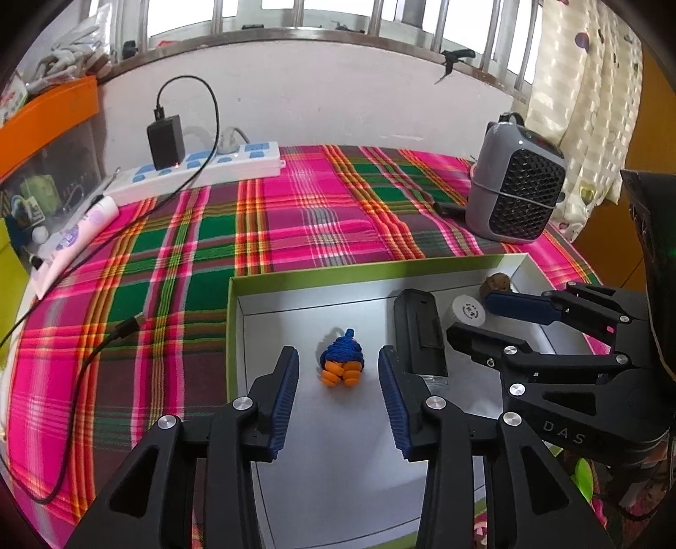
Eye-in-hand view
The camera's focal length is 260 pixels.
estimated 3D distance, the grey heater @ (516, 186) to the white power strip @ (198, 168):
351 mm.
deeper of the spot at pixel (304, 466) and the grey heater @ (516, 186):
The grey heater @ (516, 186).
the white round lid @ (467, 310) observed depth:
158 mm.
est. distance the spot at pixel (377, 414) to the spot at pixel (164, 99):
533 mm.
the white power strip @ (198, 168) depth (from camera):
260 mm.
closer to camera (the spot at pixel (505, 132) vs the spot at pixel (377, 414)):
The spot at pixel (377, 414).
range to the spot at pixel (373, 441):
118 mm.
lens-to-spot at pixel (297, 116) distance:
393 mm.
